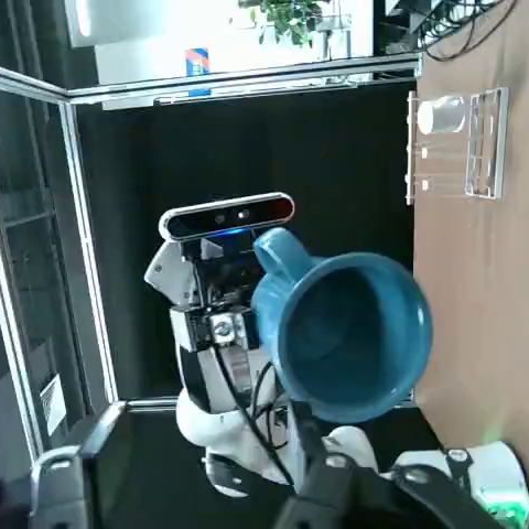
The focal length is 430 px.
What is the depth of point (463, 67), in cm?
104.7
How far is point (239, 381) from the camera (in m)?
0.372
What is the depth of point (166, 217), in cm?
37.8
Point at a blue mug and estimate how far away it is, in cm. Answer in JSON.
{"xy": [344, 320], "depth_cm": 25.2}
